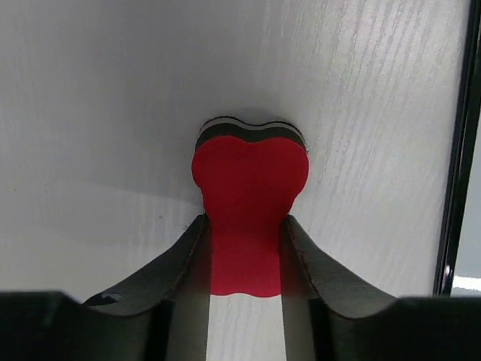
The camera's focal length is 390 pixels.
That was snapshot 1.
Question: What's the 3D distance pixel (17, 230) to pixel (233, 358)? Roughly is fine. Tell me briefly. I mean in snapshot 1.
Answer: From pixel (17, 230) to pixel (233, 358) it is 125 mm.

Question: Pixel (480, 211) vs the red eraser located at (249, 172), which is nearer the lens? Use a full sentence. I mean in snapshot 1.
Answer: Comparing pixel (480, 211) with the red eraser located at (249, 172), the nearer to the camera is the red eraser located at (249, 172).

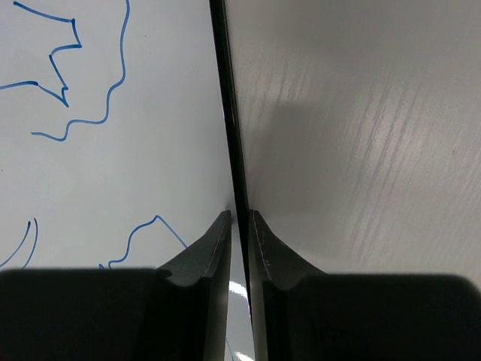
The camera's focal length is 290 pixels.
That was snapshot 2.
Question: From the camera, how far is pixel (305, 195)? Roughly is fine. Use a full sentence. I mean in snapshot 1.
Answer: Relative to the camera, pixel (305, 195) sits at a depth of 154 mm.

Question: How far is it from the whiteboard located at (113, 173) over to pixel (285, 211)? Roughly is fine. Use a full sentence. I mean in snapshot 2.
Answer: Going straight from the whiteboard located at (113, 173) to pixel (285, 211) covers 103 mm.

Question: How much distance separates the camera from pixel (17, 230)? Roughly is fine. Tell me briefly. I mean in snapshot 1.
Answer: Pixel (17, 230) appears at a camera distance of 170 mm.

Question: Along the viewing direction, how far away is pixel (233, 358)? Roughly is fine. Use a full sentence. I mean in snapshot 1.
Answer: From where the picture was taken, pixel (233, 358) is about 211 mm away.

